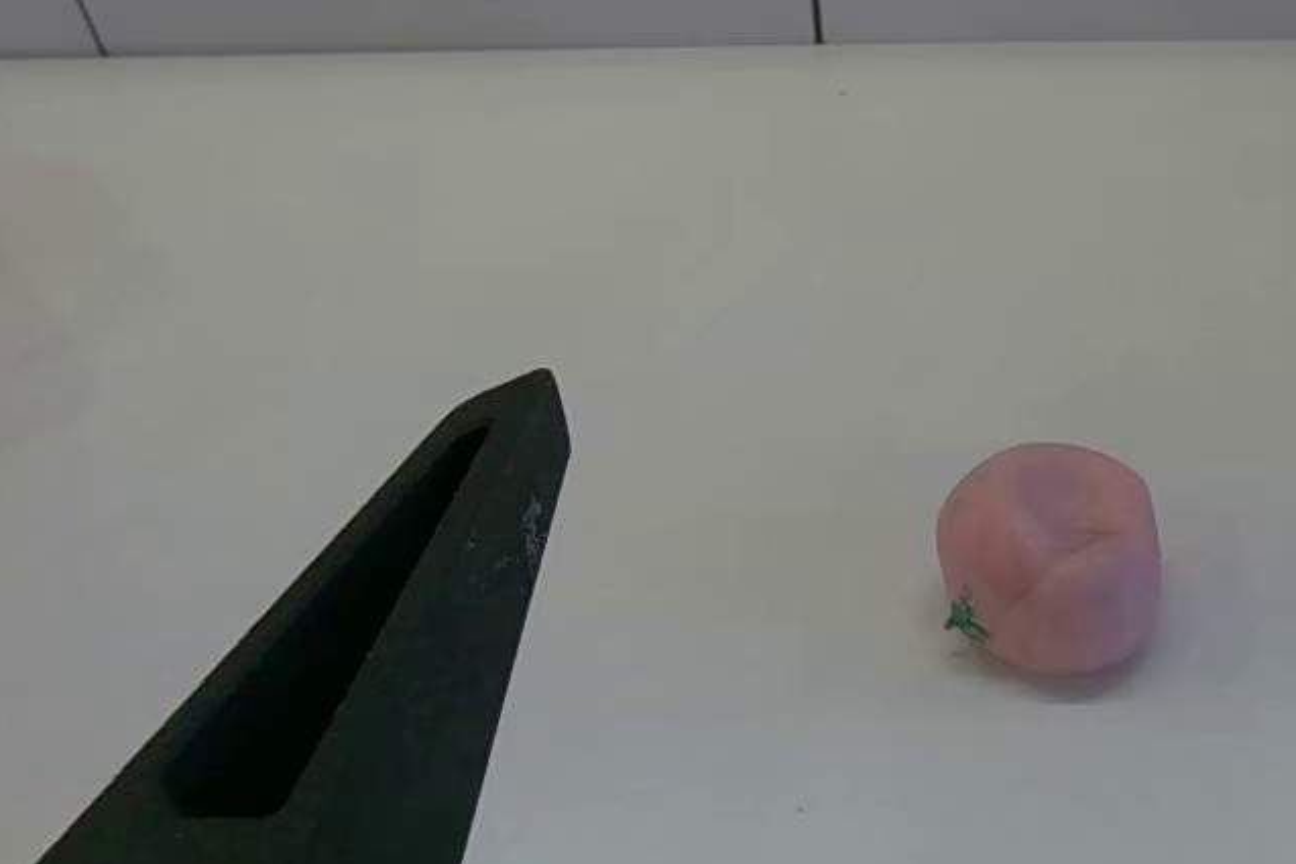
> For a two-finger grasp, how wide is the peach?
Options: 63 mm | 39 mm
63 mm
> Checking: how far is the peach from my camera right now?
Options: 377 mm | 229 mm
377 mm
